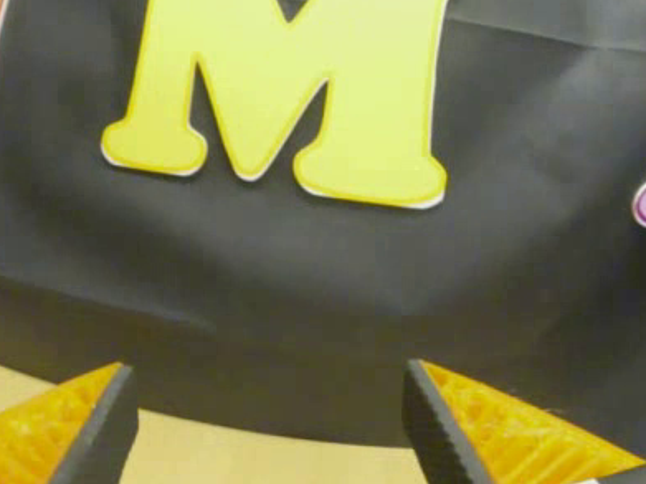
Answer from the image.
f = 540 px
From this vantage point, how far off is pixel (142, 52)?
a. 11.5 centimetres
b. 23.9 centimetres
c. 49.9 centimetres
c.
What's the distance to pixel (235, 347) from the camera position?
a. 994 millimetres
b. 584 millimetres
b.
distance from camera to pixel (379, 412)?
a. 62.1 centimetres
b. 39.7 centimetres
a.
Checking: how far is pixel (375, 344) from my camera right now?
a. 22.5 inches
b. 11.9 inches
a.
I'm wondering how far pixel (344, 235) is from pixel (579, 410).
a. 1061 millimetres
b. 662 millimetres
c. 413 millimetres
c.
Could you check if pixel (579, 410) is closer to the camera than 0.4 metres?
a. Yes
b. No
b.
